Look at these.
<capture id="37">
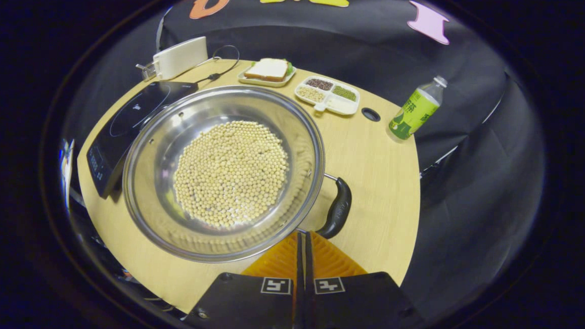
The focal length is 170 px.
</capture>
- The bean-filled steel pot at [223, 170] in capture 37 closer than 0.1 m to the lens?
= No.
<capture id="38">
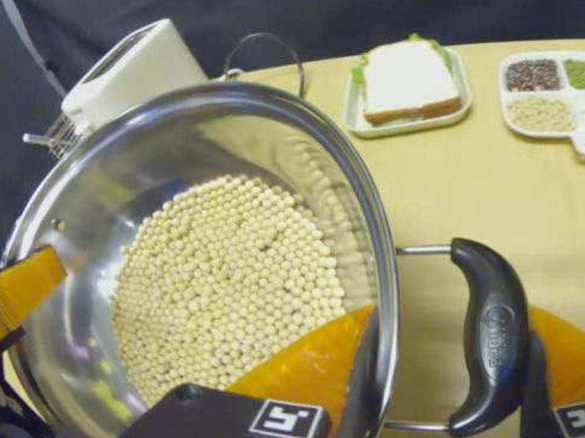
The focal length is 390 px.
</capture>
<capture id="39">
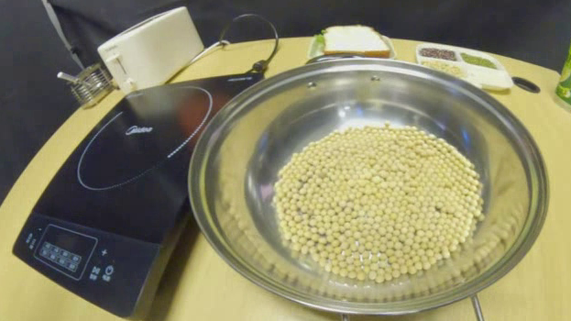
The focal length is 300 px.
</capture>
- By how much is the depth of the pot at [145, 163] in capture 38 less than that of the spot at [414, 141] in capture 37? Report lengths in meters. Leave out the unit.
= 0.074
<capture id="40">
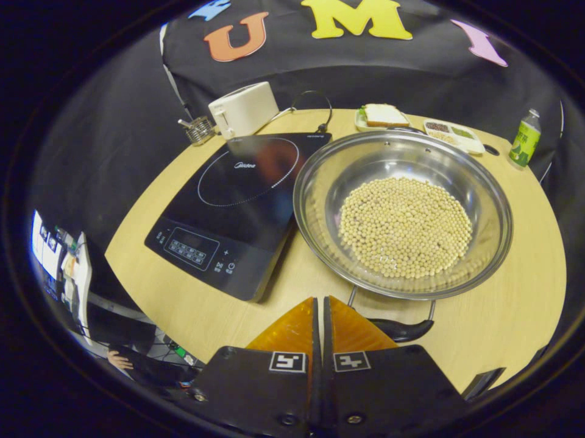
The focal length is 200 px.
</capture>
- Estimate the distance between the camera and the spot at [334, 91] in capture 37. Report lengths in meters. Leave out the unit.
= 0.397
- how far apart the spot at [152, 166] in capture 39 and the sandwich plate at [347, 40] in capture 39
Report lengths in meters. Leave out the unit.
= 0.406
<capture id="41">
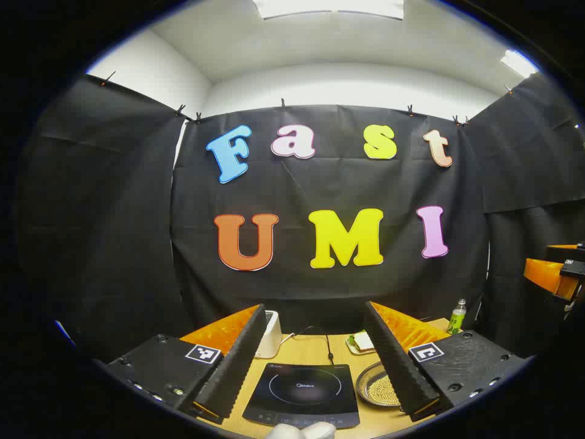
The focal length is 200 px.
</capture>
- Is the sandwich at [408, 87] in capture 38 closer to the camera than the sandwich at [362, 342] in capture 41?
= Yes.
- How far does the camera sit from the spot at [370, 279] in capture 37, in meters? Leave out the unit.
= 0.057
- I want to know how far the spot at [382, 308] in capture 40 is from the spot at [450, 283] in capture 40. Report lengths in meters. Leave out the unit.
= 0.084
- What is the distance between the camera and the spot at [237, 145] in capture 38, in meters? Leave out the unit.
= 0.237
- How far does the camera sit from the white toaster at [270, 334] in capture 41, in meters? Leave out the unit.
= 0.547
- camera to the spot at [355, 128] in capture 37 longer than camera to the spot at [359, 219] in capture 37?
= Yes.
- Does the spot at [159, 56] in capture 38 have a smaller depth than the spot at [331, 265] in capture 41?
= Yes.
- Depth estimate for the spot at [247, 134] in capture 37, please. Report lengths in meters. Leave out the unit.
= 0.252
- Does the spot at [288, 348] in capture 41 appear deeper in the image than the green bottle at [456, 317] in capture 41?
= Yes.
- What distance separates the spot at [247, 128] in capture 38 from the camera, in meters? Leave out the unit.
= 0.216
